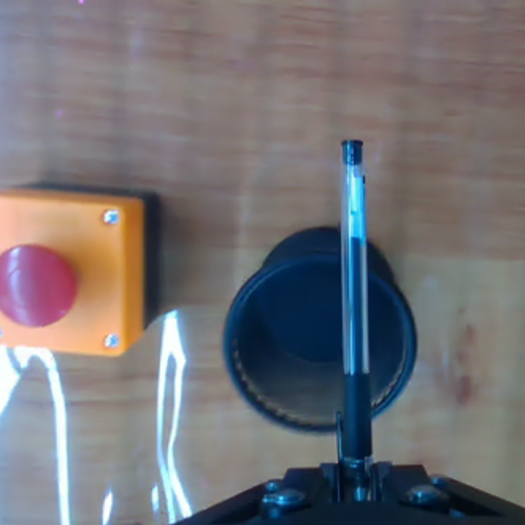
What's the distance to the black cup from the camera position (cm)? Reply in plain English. Around 40.9 centimetres.
